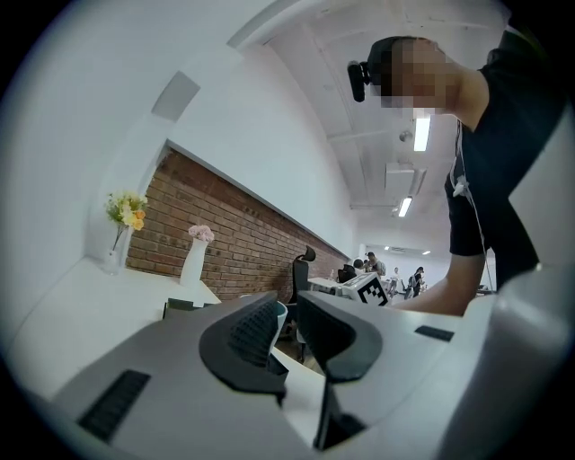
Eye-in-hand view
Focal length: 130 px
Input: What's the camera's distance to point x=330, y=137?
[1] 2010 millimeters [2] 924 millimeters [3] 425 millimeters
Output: [1] 2010 millimeters
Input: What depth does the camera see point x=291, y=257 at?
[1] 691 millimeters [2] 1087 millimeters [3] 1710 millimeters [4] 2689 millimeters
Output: [3] 1710 millimeters
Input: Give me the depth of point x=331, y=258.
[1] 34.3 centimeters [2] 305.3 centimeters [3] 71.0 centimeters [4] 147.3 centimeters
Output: [2] 305.3 centimeters
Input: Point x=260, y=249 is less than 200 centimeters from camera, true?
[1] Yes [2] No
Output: [1] Yes
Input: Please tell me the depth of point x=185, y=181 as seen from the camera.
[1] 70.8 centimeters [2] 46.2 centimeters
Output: [1] 70.8 centimeters
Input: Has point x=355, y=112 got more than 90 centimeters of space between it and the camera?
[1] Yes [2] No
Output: [1] Yes
